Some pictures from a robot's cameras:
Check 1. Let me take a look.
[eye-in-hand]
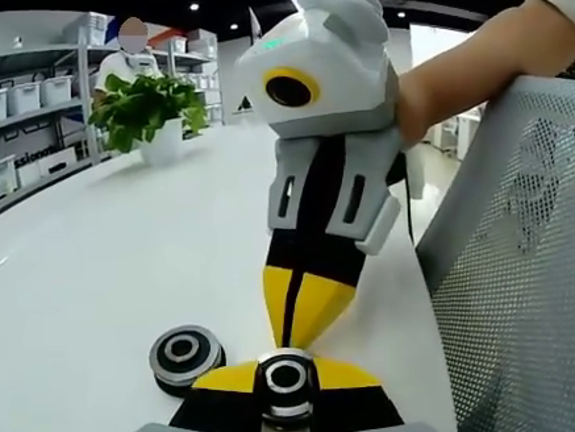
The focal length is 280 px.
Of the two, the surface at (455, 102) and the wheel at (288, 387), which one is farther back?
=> the surface at (455, 102)
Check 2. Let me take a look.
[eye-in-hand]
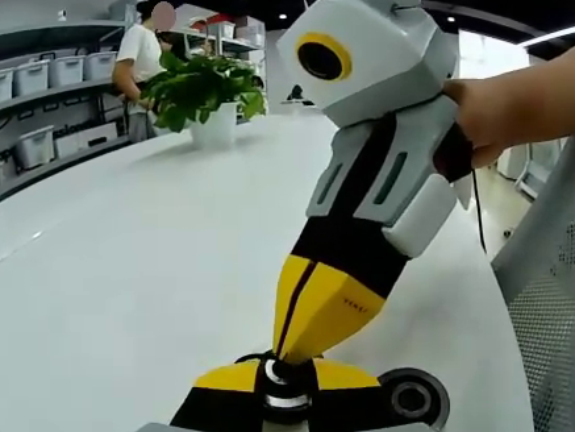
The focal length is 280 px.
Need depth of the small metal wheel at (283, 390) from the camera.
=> 10.9 cm
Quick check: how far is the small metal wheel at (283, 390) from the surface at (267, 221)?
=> 21.5 cm
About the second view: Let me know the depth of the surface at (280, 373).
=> 11.7 cm
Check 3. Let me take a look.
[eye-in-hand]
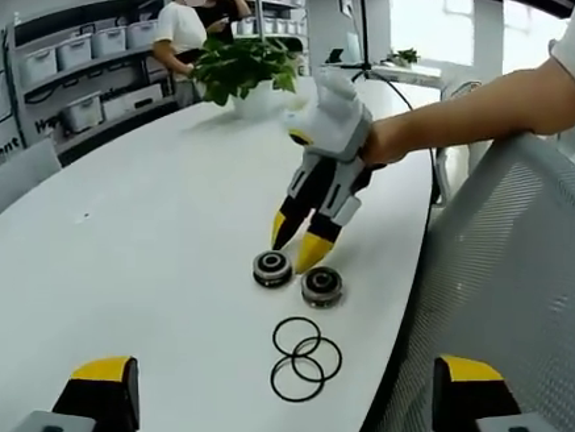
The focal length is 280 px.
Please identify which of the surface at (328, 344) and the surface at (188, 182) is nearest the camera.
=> the surface at (328, 344)
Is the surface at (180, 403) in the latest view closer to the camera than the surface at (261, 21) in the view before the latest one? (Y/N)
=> Y
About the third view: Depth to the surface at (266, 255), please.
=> 30.7 cm
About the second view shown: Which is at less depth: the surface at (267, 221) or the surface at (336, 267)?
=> the surface at (336, 267)
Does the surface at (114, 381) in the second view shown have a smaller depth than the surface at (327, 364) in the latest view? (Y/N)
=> Y
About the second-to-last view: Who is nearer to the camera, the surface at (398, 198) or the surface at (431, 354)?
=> the surface at (398, 198)
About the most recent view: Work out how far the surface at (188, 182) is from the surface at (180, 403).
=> 42.6 cm
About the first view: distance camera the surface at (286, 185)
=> 17.1 cm
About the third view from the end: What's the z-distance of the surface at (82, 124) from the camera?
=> 217.4 cm
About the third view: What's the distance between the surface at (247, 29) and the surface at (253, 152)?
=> 331.2 cm
